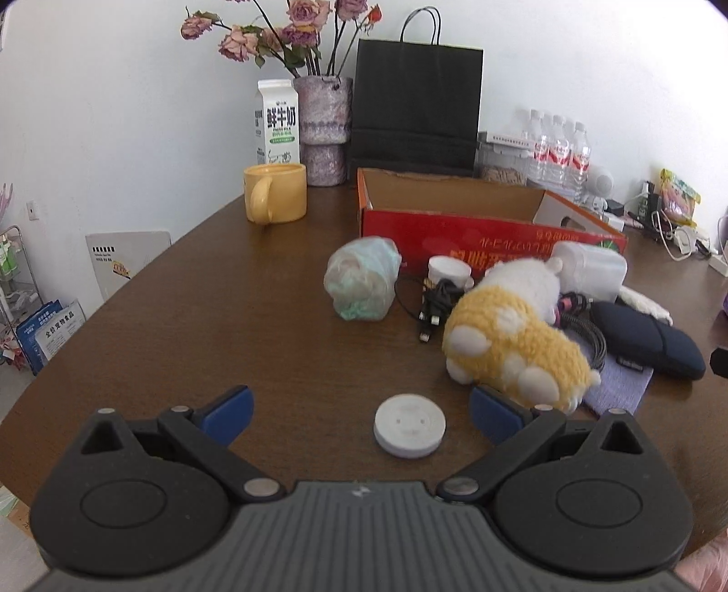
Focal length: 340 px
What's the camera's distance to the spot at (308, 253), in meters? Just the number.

0.392

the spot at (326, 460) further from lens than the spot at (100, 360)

No

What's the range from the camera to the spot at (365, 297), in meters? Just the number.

0.261

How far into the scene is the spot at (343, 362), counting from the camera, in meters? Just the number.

0.238

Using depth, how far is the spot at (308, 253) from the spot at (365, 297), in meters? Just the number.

0.156

